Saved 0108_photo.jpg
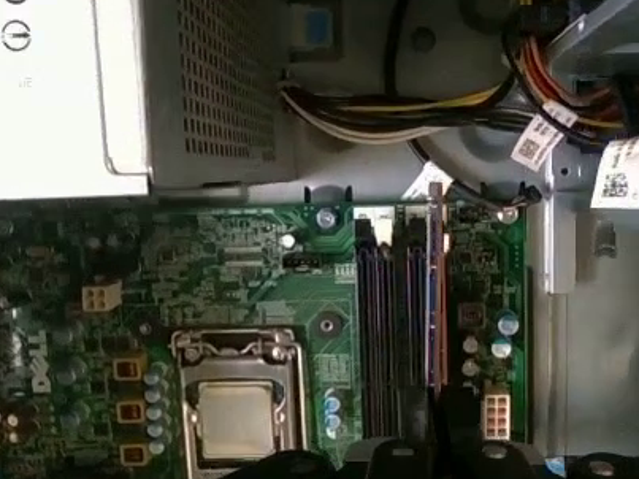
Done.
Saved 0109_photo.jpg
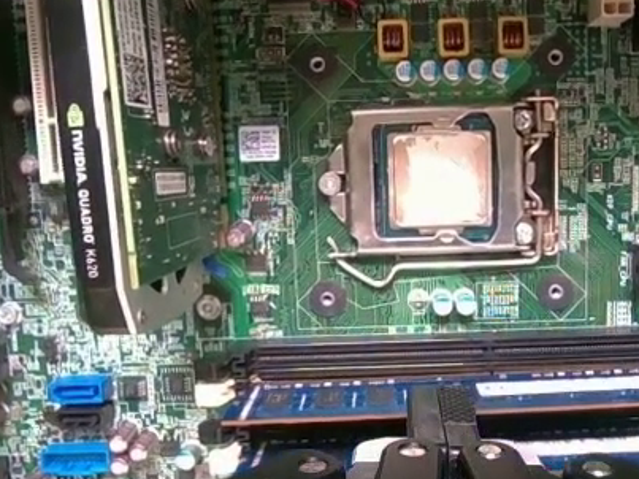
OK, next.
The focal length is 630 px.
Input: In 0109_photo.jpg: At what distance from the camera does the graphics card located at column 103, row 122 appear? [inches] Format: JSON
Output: {"value_in": 5}
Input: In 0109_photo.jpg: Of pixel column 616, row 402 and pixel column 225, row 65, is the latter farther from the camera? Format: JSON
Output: {"value": true}
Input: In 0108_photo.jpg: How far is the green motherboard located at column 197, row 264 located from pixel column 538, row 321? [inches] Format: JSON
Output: {"value_in": 6}
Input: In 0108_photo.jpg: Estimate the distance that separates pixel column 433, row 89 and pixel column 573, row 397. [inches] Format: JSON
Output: {"value_in": 6}
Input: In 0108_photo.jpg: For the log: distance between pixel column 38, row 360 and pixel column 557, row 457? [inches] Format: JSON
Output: {"value_in": 9}
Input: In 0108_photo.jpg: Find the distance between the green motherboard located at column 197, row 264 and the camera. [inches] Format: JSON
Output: {"value_in": 10}
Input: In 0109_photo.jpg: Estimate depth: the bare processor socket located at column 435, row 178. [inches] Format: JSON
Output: {"value_in": 8}
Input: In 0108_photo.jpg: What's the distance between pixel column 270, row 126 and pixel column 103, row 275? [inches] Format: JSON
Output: {"value_in": 4}
